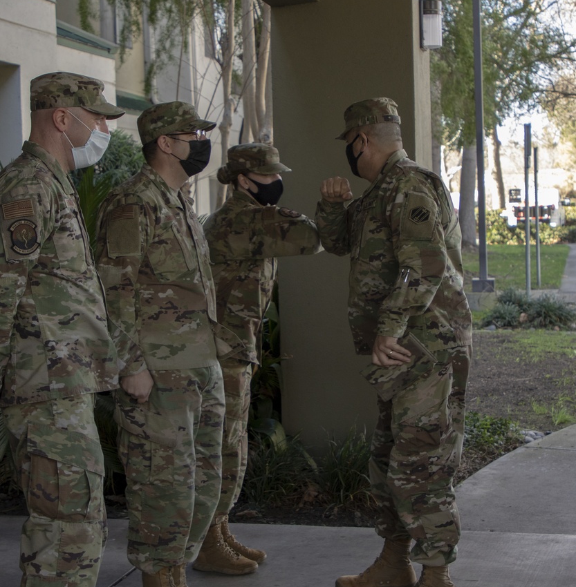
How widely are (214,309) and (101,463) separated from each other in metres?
0.97

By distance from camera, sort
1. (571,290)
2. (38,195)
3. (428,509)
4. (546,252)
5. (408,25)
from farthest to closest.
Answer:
1. (546,252)
2. (571,290)
3. (408,25)
4. (428,509)
5. (38,195)

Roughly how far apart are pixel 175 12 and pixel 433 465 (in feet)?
33.5

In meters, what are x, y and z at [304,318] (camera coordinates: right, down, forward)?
(0.10, 0.16, 5.70)

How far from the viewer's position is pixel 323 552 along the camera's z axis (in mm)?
4430

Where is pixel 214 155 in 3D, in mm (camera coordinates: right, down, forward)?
(-1485, -2792, 18309)

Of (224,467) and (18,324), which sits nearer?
(18,324)

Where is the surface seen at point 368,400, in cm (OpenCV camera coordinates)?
(50, 66, 557)

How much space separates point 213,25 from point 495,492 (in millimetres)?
7775

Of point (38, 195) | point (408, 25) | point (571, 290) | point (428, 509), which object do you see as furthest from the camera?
point (571, 290)

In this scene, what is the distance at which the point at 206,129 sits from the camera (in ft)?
12.2

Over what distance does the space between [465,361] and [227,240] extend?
4.09 ft

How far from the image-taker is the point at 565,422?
743 centimetres

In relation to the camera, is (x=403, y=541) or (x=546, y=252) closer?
(x=403, y=541)

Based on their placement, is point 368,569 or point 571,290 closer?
point 368,569

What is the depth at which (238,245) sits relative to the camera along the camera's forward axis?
4.24 meters

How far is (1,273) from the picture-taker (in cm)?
278

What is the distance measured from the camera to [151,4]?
11.7 meters

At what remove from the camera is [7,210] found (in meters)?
2.81

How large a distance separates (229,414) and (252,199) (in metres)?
1.04

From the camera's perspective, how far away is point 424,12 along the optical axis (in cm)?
558

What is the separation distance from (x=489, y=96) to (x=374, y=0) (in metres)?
13.6

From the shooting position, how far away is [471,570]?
4116 mm
